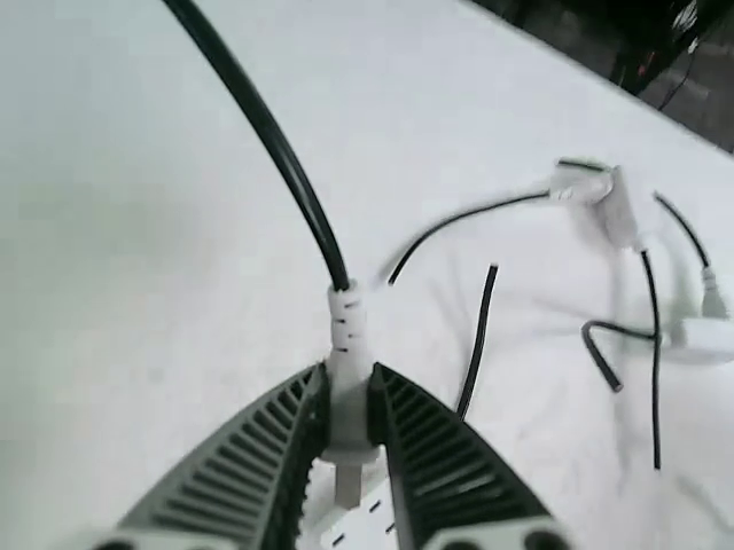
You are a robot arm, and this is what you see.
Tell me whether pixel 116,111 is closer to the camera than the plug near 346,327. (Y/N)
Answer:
N
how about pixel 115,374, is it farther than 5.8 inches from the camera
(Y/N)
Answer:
Y
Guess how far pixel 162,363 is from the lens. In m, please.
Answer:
0.264
